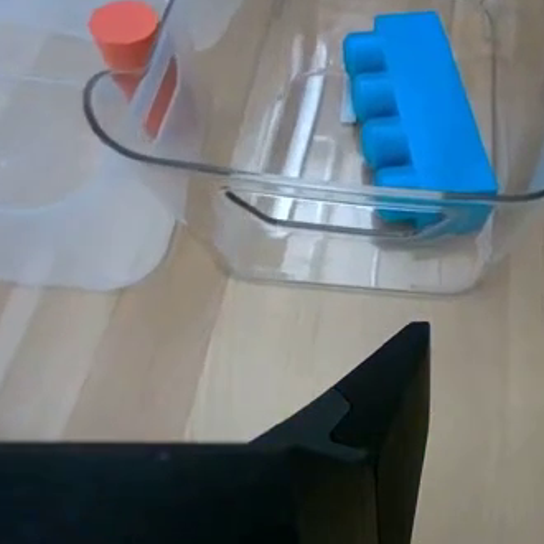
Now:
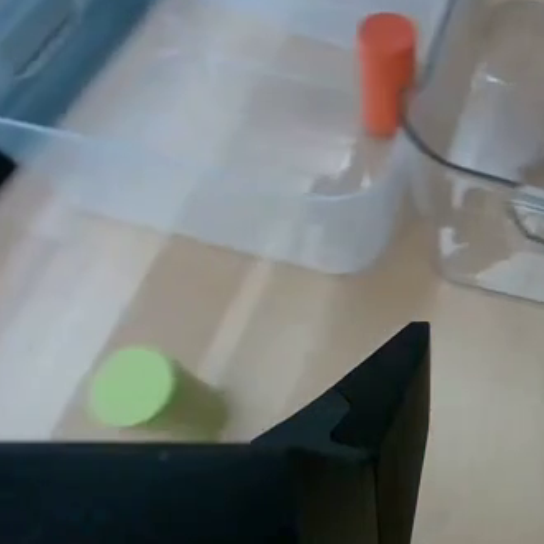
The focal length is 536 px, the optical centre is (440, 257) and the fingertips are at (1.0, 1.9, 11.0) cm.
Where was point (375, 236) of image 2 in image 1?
[152, 242]
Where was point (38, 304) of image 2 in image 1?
out of view
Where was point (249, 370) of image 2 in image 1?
[13, 410]
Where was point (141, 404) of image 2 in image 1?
out of view
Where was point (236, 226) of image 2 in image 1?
out of view
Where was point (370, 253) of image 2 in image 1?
[150, 260]
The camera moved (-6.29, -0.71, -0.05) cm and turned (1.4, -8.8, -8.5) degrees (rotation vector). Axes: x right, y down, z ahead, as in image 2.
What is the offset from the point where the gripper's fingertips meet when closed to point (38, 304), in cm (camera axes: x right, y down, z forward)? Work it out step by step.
Same point in image 1: out of view, so can't triangulate
Depth by eye ≈ 25.9 cm
Right of the camera ≈ -19.7 cm
Down from the camera ≈ 2.3 cm
Offset = (right, down, depth) - fingertips = (-19.7, 2.3, 25.9) - (1.0, 1.9, 11.0) = (-20.7, 0.4, 14.9) cm
Is that point where the fingertips would close? no
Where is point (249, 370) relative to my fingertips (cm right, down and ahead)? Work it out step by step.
Same point in image 1: (13, 410)
Lens distortion: small
Corrected for the turn = (13, 410) rotated by (-1.4, 8.8, 8.5) degrees = (115, 355)
Disparity in x = 115 - 249 = -134 px
Pixels from centre = 115 - 440 = -325 px
Depth = (focal length × move right - pixels from centre × move ahead) / disparity = (536 × (-6.29) - (-325) × (-0.05)) / (-134) = (-3371.44 - 16.25) / (-134) = -3387.69 / (-134) = 25.3 cm
Right of the camera = (x - centre x) × depth / focal length = (249 - 440) × 25.3 / 536 = -9.0 cm
Down from the camera = (y - centre y) × depth / focal length = (370 - 257) × 25.3 / 536 = 5.3 cm
Offset = (right, down, depth) - fingertips = (-9.0, 5.3, 25.3) - (1.0, 1.9, 11.0) = (-10.0, 3.4, 14.3) cm
Is that point where the fingertips would close? no
